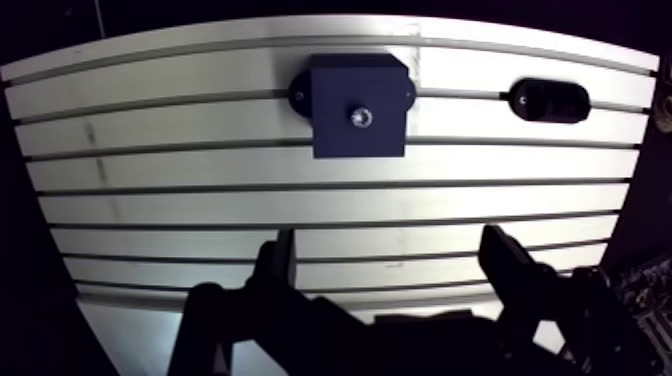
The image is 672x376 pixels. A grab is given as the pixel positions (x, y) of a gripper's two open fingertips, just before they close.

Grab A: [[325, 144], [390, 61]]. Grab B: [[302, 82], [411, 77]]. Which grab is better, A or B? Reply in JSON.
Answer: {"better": "B", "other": "too_narrow"}

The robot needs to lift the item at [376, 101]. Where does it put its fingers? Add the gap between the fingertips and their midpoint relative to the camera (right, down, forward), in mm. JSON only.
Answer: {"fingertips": [[302, 104], [410, 105]], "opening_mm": 90, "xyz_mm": [29, -72, 310]}

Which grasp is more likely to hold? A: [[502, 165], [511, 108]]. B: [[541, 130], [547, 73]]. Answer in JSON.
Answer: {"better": "B", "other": "slips"}

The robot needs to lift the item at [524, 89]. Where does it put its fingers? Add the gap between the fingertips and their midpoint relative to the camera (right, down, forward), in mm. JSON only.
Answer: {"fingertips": [[547, 128], [555, 75]], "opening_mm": 59, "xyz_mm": [241, -94, 342]}

